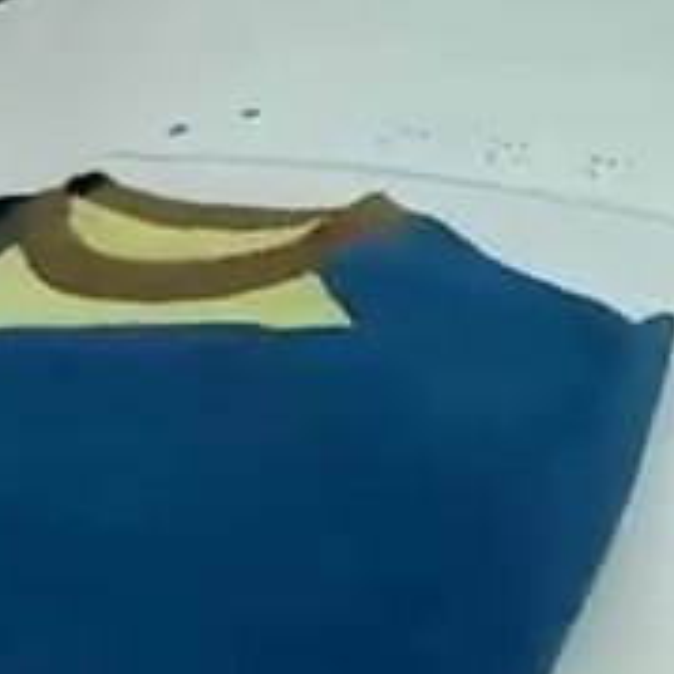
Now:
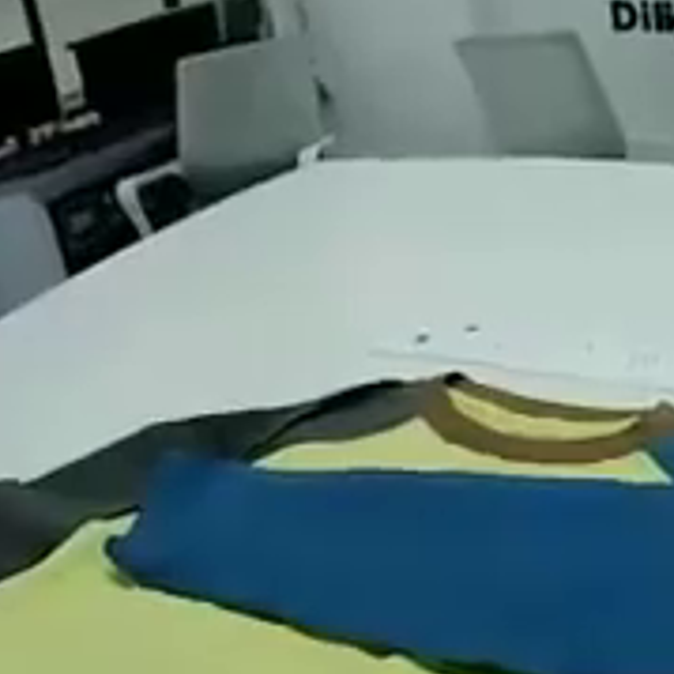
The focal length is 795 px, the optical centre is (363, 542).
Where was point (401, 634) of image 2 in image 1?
out of view
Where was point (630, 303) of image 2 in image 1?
[485, 76]
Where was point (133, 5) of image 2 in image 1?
out of view
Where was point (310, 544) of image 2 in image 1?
out of view
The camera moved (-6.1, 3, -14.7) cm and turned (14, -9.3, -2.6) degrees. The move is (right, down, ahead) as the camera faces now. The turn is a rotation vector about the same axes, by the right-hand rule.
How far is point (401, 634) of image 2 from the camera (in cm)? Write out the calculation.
Same point in image 1: out of view, so can't triangulate
Estimated depth ≈ 29.0 cm
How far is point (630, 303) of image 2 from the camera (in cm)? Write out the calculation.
Same point in image 1: (485, 76)
Lens distortion: too large to triangulate
Estimated depth ≈ 52.1 cm
